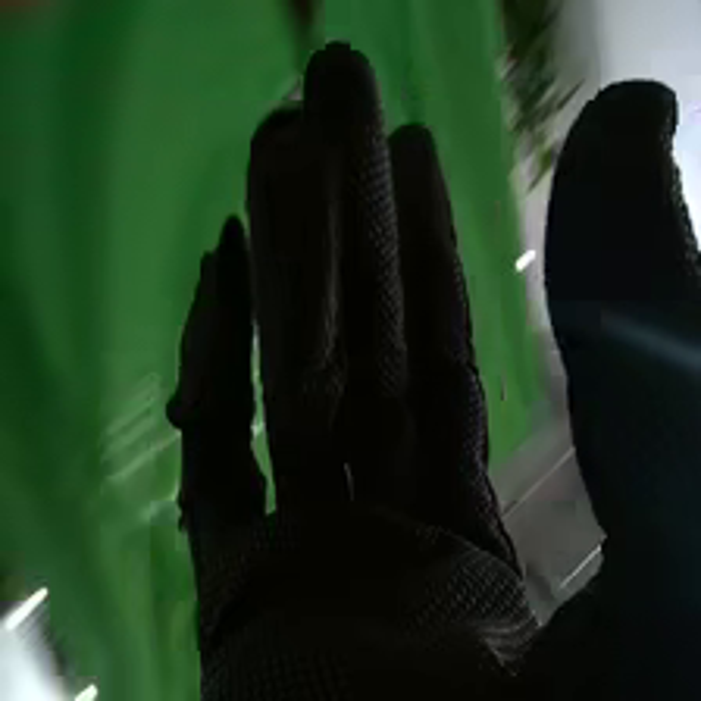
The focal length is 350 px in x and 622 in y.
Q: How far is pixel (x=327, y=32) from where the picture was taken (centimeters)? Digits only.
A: 113.4
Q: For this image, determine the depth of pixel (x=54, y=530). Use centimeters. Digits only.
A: 106.0
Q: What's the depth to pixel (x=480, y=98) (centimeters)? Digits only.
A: 119.4
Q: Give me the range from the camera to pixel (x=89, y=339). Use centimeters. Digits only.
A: 105.8
